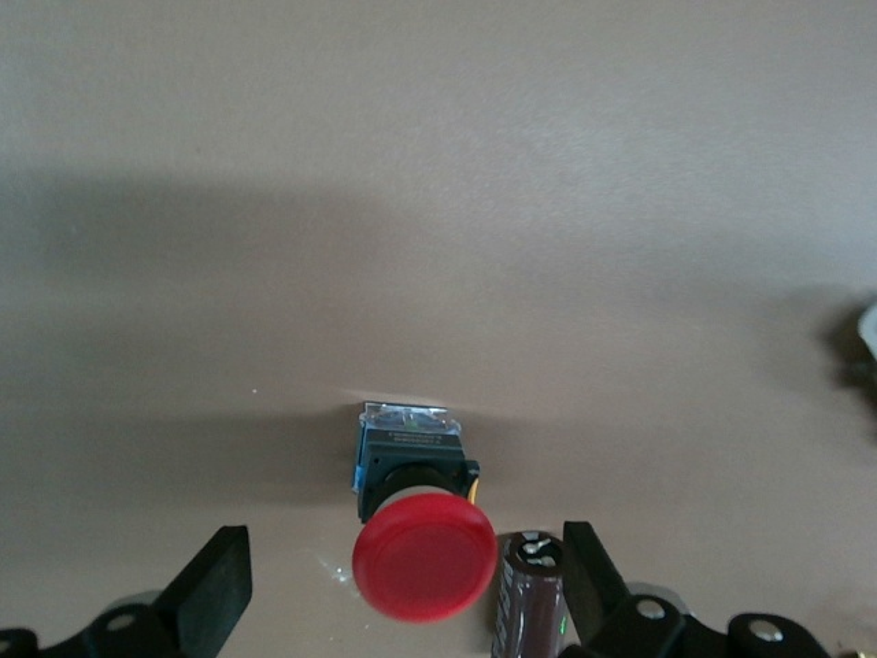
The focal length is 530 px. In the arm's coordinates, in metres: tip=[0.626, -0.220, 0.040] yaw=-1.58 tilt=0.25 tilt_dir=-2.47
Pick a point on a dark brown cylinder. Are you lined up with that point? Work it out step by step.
Dark brown cylinder: at (528, 599)
Going straight down, the gripper lands at: (409, 535)
Gap right in the image ≈ 0.050 m
Gap up in the image ≈ -0.059 m
Image right, in the arm's axes = (cos(yaw), sin(yaw)) = (cos(-1.58), sin(-1.58)) = (-0.009, -1.000)
Image up, in the arm's axes = (-sin(yaw), cos(yaw)) = (1.000, -0.009)
Move = gap right * image right + gap up * image up = 0.050 * (-0.009, -1.000) + (-0.059) * (1.000, -0.009) = (-0.059, -0.049) m
Target = tip + move = (0.626, -0.220) + (-0.059, -0.049) = (0.567, -0.269) m
Length of the move = sqrt((-0.059)^2 + (-0.049)^2) = 0.077 m
Lined up (within 0.02 m)? 0.077 >= 0.02, so no
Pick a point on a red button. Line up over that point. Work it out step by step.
Red button: at (424, 554)
Going straight down, the gripper lands at: (409, 535)
Gap right in the image ≈ 0.002 m
Gap up in the image ≈ 0.013 m, after correcting for the viewing angle (in raw pixels, the point is below the landing spot)
Image right, in the arm's axes = (cos(yaw), sin(yaw)) = (cos(-1.58), sin(-1.58)) = (-0.009, -1.000)
Image up, in the arm's axes = (-sin(yaw), cos(yaw)) = (1.000, -0.009)
Move = gap right * image right + gap up * image up = 0.002 * (-0.009, -1.000) + 0.013 * (1.000, -0.009) = (0.013, -0.002) m
Target = tip + move = (0.626, -0.220) + (0.013, -0.002) = (0.639, -0.222) m
Length of the move = sqrt(0.013^2 + (-0.002)^2) = 0.013 m
Already lined up (within 0.02 m)? 0.013 < 0.02, so yes
